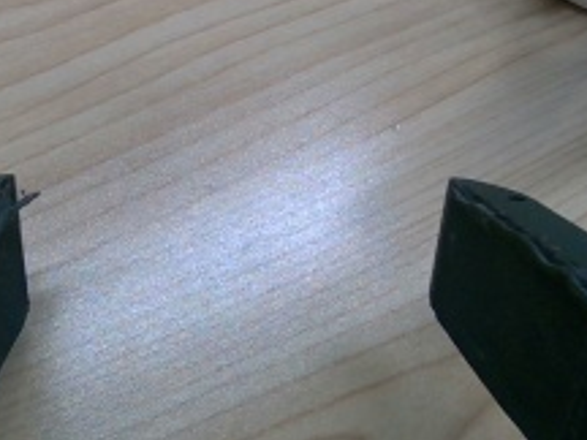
The spot at (139, 82) is at a depth of 0.135 m.
The spot at (126, 63) is at a depth of 0.137 m.
The range from the camera to the spot at (66, 175) is 0.120 m.
